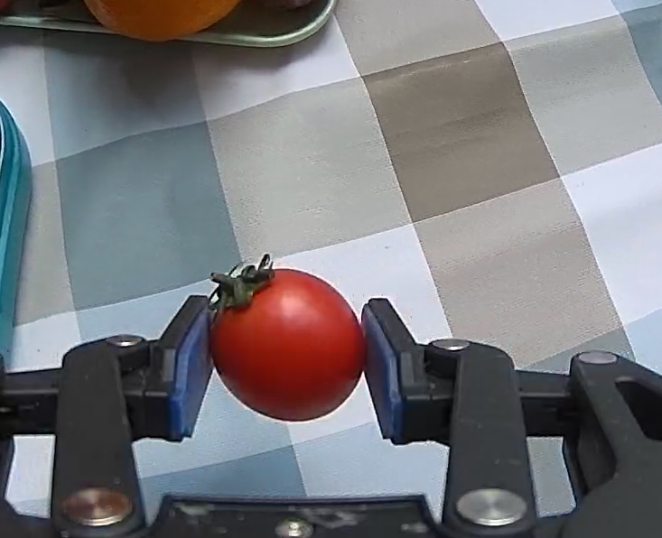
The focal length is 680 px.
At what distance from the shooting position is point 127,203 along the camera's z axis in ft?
0.800

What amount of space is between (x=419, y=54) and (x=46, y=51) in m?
0.161

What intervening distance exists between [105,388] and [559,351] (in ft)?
0.607

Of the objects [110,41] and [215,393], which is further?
[110,41]

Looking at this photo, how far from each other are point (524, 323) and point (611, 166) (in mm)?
77

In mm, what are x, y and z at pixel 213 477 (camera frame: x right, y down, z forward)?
(-38, 72, 219)

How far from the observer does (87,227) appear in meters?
0.241

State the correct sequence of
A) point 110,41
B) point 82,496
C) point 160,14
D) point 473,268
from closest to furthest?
1. point 82,496
2. point 160,14
3. point 473,268
4. point 110,41

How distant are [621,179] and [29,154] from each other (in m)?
0.235

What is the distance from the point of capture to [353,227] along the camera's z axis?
245mm

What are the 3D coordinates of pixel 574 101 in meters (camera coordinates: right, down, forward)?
(0.103, -0.067, 0.263)

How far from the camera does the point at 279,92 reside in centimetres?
25.9

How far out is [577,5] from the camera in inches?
10.74

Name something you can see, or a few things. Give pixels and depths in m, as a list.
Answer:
- pale green tray [282,23]: 0.263 m
- red tomato [287,344]: 0.135 m

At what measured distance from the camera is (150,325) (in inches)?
9.14

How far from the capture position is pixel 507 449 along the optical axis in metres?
0.077

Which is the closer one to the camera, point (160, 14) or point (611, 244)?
point (160, 14)

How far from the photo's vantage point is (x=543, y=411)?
102 millimetres
